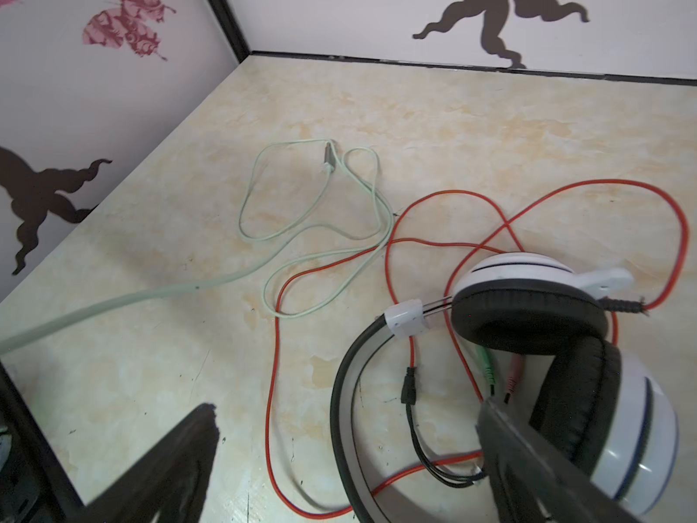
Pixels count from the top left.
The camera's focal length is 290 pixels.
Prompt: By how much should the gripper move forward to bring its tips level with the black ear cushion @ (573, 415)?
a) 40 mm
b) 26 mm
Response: a

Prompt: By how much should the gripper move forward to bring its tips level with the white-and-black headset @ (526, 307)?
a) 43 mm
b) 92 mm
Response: b

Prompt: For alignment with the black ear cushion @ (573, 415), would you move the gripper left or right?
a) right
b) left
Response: a

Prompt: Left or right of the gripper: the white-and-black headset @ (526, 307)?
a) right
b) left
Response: a

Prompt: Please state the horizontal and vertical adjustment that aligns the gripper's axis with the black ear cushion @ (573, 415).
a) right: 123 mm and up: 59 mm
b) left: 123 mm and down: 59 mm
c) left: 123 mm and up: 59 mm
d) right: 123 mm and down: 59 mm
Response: d

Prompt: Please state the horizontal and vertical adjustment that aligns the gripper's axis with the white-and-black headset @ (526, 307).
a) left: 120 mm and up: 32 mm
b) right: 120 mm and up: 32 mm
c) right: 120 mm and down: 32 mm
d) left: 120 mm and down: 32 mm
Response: c

